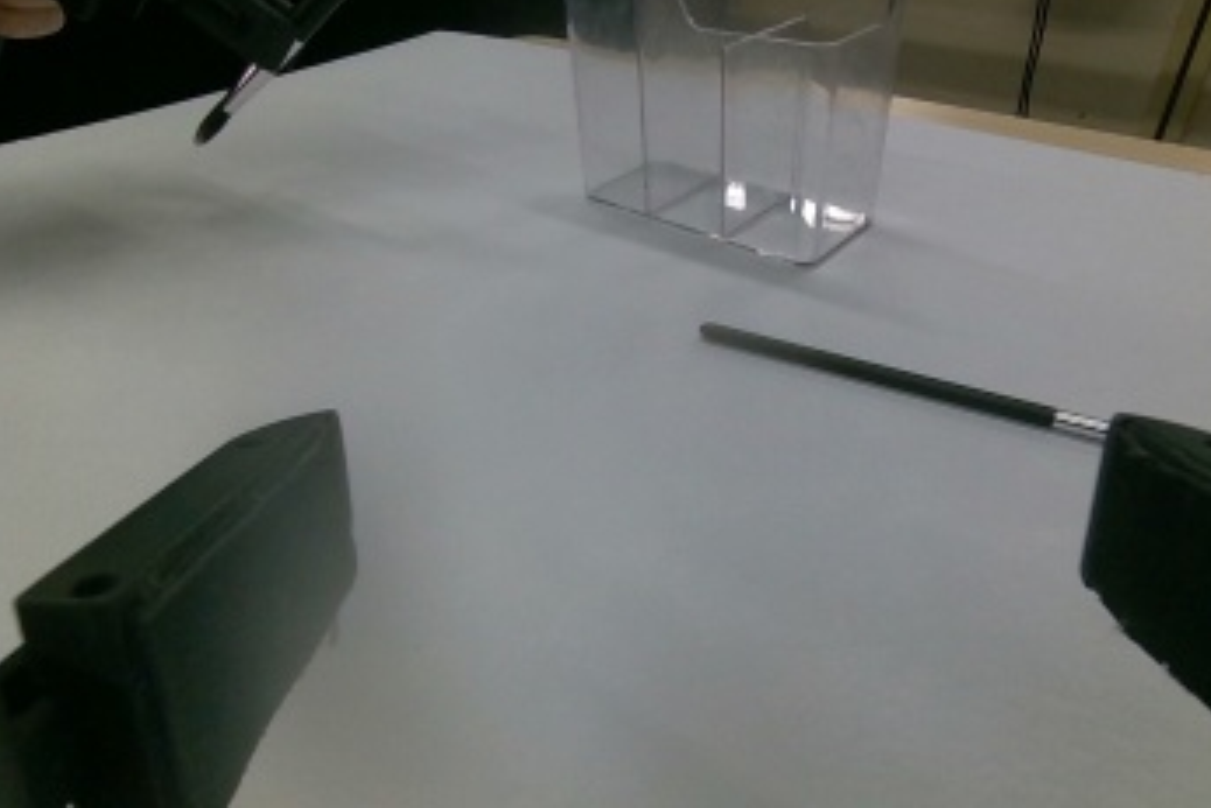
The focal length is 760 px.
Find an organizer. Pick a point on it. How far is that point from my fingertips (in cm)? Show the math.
Where the fingertips would meet: at (706, 430), depth: about 11.2 cm
Organizer: at (733, 92), depth: about 28.2 cm
Ahead = object depth - fingertip depth = 28.2 - 11.2 = 17.0 cm
Right of the fingertips: about 2.3 cm
Down from the fingertips: about -11.6 cm
Total distance = sqrt(ahead^2 + right^2 + down^2) = sqrt(17.0^2 + 2.3^2 + (-11.6)^2) = 20.7 cm
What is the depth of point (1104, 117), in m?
1.294
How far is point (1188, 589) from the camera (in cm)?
7.4
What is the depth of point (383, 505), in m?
0.210
